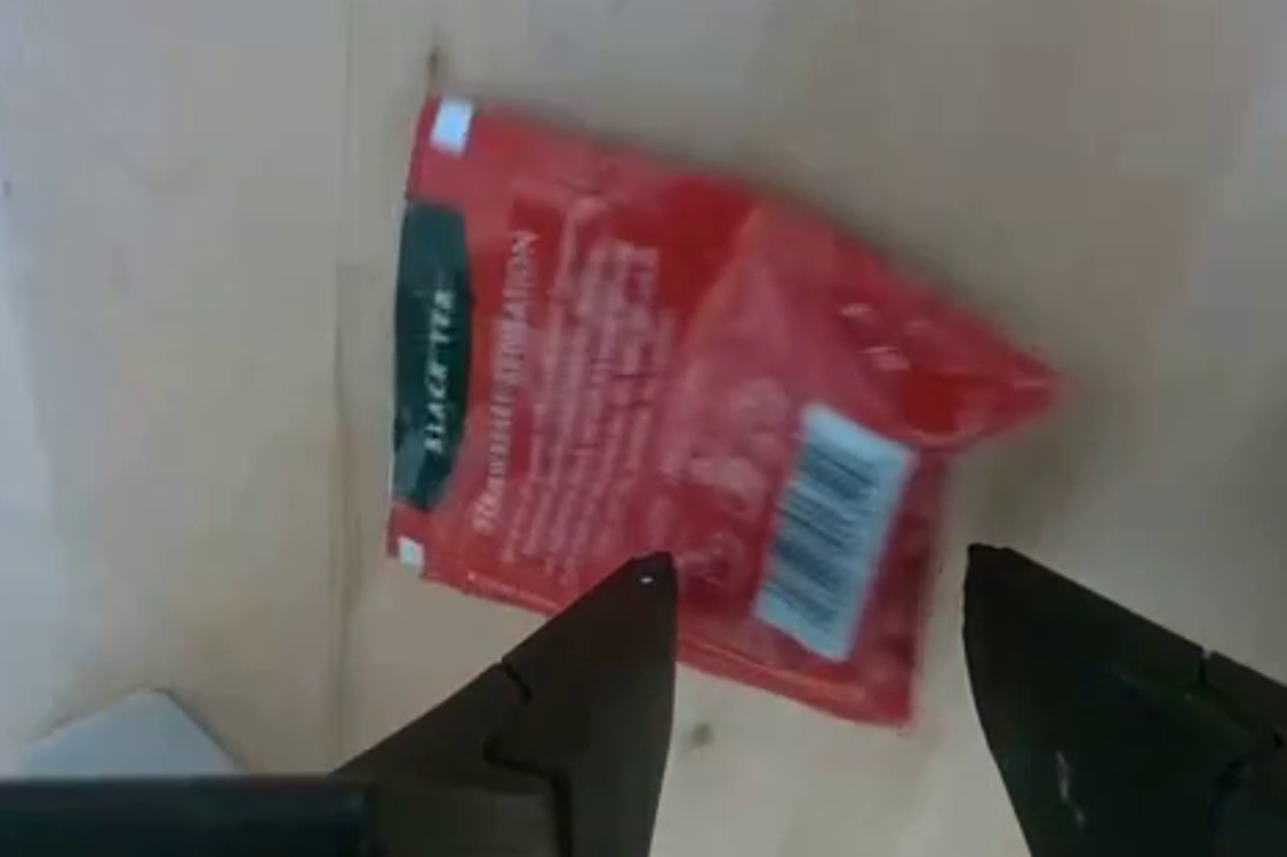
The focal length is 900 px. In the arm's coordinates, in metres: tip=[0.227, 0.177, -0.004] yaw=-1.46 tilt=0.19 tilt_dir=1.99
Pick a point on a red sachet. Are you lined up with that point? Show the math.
Red sachet: at (679, 450)
Spot straight below the gripper: (811, 571)
Error right in the picture ≈ -0.015 m
Error up in the picture ≈ 0.016 m
Picture right, in the arm's axes = (cos(yaw), sin(yaw)) = (cos(-1.46), sin(-1.46)) = (0.111, -0.994)
Picture up, in the arm's axes = (-sin(yaw), cos(yaw)) = (0.994, 0.111)
Move = error right × picture right + error up × picture up = -0.015 × (0.111, -0.994) + 0.016 × (0.994, 0.111) = (0.014, 0.017) m
New position = tip + move = (0.227, 0.177) + (0.014, 0.017) = (0.241, 0.194) m
Distance to move = √(0.014² + 0.017²) = 0.022 m
Lined up (within 0.02 m)? 0.022 ≥ 0.02, so no
